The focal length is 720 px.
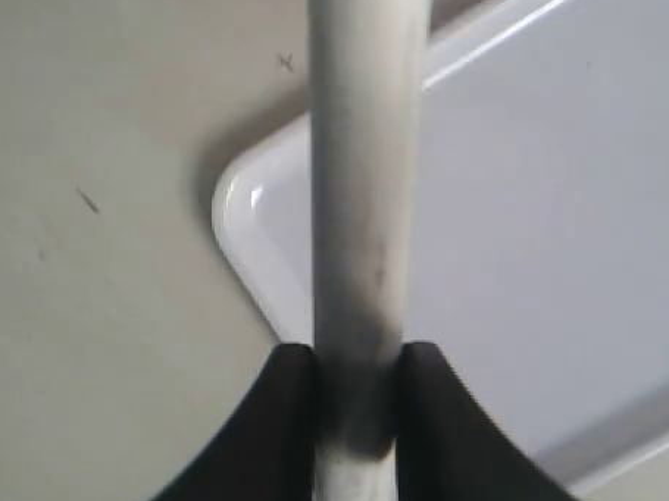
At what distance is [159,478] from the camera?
33.2 cm

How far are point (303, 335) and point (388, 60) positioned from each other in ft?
0.770

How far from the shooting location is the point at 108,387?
32.8 centimetres

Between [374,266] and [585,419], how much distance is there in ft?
0.775

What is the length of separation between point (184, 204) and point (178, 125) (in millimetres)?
34

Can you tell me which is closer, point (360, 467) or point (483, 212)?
point (360, 467)

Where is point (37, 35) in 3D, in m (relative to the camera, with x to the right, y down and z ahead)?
(-0.126, -0.091, 0.306)

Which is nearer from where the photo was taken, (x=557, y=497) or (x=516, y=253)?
(x=557, y=497)

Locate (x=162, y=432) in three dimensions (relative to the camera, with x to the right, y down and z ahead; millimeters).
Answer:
(-75, 80, 328)

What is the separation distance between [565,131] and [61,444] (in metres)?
0.257

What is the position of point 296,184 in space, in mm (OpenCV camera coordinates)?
(-16, -28, 301)

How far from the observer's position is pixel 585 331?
0.300m

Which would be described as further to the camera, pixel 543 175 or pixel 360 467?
pixel 543 175

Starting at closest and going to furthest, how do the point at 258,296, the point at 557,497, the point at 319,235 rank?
the point at 557,497, the point at 319,235, the point at 258,296

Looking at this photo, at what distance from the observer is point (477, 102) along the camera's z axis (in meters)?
0.289

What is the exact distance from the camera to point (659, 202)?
0.947ft

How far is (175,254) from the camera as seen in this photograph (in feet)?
1.032

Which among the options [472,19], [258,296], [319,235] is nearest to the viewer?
[319,235]

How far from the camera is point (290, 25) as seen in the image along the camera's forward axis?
0.294 metres

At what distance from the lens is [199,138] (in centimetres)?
30.6

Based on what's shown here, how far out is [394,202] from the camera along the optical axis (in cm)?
9.8

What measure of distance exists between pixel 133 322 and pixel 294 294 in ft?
0.238

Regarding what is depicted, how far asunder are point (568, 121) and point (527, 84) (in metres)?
0.022
